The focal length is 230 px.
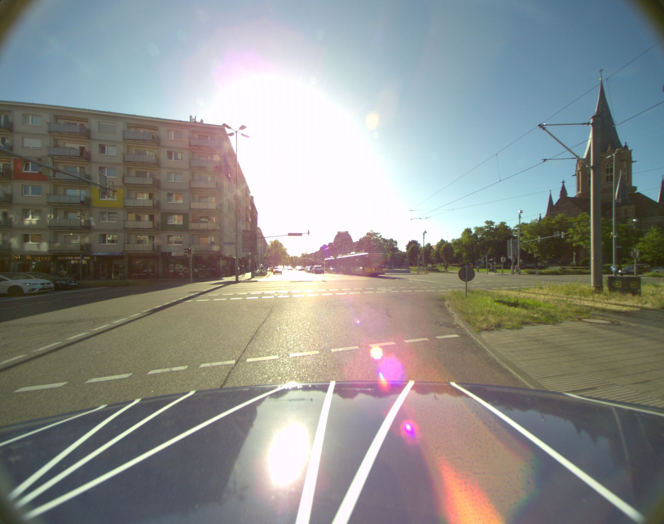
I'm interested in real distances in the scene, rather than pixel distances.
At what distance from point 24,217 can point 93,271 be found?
361 inches

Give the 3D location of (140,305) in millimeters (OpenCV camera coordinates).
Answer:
(-8451, 1798, 10231)

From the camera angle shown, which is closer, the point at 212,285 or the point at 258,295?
the point at 258,295

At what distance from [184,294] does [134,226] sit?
23.3 metres

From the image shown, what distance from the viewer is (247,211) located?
54.7 m

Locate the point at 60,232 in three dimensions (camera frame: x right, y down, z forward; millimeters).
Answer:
(-33305, -3923, 28487)

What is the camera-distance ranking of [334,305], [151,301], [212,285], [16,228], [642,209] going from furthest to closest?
[642,209], [16,228], [212,285], [151,301], [334,305]

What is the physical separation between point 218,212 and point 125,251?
39.3 ft

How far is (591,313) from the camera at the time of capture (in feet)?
22.6

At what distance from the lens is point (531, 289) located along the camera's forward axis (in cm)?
1217

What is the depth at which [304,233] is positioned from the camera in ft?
112

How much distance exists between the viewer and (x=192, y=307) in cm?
947

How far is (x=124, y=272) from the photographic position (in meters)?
31.9

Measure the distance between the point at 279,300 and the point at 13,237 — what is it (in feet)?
127

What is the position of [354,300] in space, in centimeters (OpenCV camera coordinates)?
(88, 152, 979)

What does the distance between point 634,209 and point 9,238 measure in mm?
141783

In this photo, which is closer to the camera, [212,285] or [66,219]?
[212,285]

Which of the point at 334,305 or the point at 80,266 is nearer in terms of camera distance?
the point at 334,305

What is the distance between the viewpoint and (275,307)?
8.91m

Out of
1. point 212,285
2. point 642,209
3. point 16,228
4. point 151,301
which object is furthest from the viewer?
point 642,209

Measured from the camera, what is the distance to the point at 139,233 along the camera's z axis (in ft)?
99.3

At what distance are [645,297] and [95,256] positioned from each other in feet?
151

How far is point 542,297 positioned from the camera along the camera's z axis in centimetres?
965
